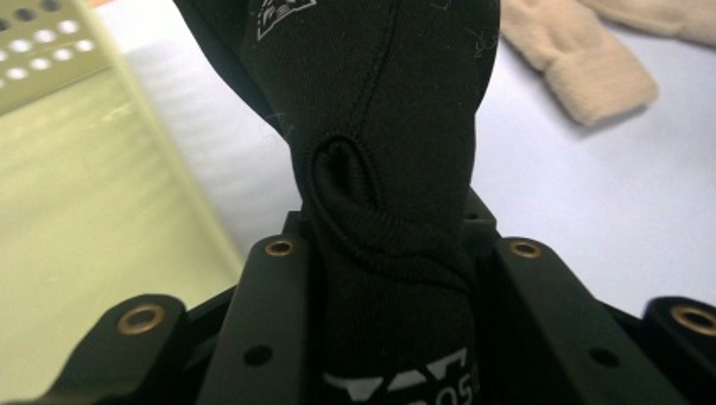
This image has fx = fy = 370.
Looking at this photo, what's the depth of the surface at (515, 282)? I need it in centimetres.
6.9
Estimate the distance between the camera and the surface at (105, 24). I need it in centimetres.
28.6
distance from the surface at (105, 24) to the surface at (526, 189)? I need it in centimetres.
34.3
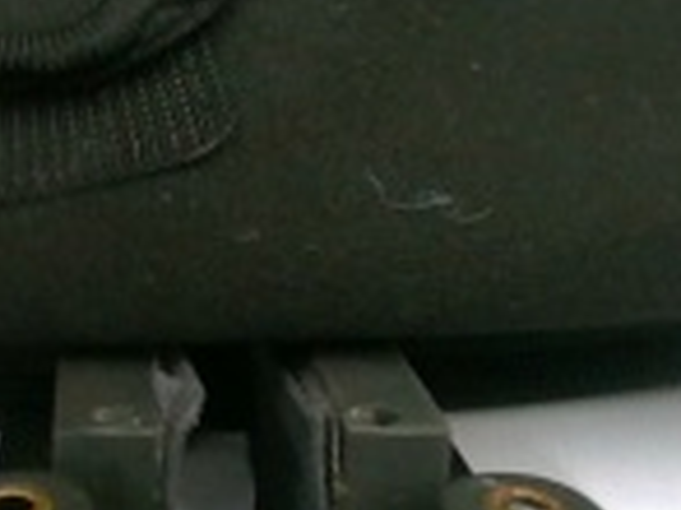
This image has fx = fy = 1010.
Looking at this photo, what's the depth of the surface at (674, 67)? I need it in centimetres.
10.4
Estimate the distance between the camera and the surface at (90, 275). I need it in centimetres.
8.4
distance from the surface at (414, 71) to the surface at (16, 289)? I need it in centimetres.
4.1
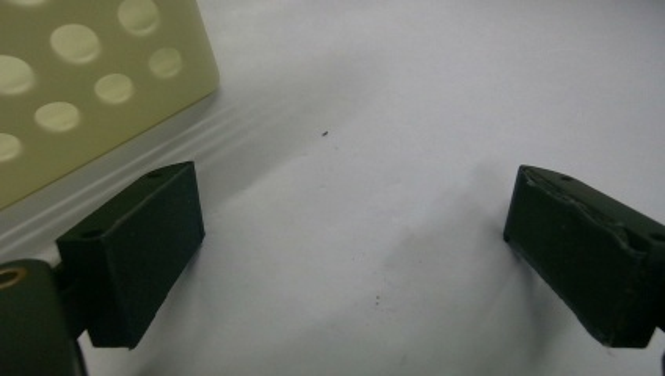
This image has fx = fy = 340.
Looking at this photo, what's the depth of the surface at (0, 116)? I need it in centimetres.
7.9
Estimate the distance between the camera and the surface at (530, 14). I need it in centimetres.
14.1
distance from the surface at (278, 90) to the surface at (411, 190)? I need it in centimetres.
5.9
